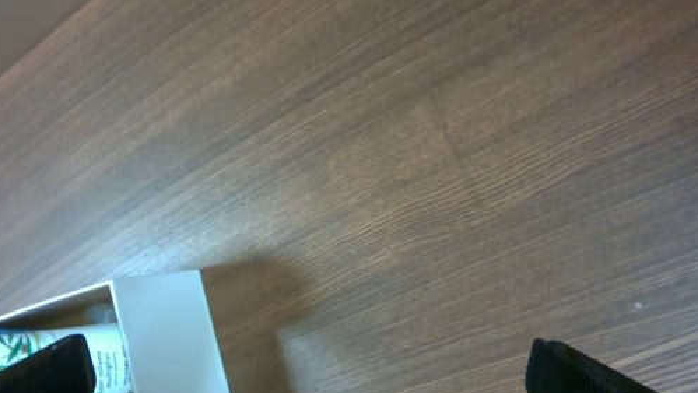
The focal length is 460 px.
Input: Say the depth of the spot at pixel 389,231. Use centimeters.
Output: Looks like 35.3 centimeters.
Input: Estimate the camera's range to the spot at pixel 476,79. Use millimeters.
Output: It's roughly 345 millimeters from the lens.
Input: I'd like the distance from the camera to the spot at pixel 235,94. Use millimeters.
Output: Estimated at 401 millimeters.
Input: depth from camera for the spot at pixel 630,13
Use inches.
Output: The spot at pixel 630,13 sits about 12.7 inches away.
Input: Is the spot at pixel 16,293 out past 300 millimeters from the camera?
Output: yes
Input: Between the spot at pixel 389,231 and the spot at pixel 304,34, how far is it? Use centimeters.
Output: Roughly 18.3 centimeters.
